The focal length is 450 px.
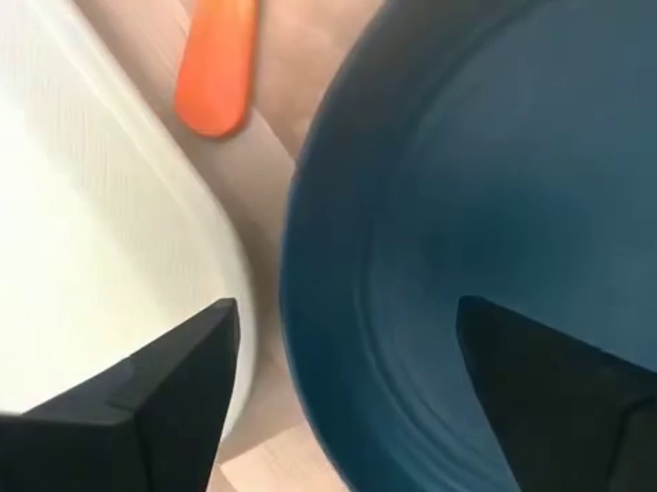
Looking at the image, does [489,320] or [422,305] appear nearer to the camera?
[489,320]

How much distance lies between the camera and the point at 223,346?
0.095 meters

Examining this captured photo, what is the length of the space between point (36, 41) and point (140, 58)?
36 mm

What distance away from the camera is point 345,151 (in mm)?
116

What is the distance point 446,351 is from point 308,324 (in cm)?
4.5

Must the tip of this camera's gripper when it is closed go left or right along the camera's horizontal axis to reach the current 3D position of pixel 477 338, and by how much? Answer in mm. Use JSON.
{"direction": "right", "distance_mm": 26}

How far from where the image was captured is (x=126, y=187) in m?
0.143

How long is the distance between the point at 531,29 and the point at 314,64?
5.7 cm

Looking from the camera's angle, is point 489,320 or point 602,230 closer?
point 489,320

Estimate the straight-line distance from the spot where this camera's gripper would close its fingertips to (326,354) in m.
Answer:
0.022

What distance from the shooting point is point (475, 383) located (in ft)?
0.323

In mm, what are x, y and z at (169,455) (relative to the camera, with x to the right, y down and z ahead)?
(-25, 33, 69)

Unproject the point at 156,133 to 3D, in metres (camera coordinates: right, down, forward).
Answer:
(-0.051, -0.033, 0.128)

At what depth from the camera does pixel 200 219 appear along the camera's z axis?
0.140m

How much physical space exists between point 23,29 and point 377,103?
11.4 centimetres

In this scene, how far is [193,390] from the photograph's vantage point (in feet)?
0.257

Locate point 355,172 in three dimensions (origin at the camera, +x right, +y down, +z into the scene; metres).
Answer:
(0.007, -0.020, 0.120)

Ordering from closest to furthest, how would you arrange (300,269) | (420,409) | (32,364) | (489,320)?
(489,320)
(300,269)
(420,409)
(32,364)

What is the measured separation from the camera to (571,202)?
0.407 feet

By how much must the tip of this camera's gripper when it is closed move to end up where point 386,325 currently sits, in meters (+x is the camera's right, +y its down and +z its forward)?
(0.012, 0.006, 0.025)

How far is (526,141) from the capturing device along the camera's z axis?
0.121 metres

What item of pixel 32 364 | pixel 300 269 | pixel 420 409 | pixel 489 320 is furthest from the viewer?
pixel 32 364

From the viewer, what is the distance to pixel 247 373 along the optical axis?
0.146m

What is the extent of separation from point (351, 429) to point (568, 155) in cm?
9.7

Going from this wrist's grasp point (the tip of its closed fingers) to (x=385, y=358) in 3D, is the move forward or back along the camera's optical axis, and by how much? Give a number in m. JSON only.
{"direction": "forward", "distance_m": 0.027}

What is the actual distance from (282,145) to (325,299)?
0.048 meters
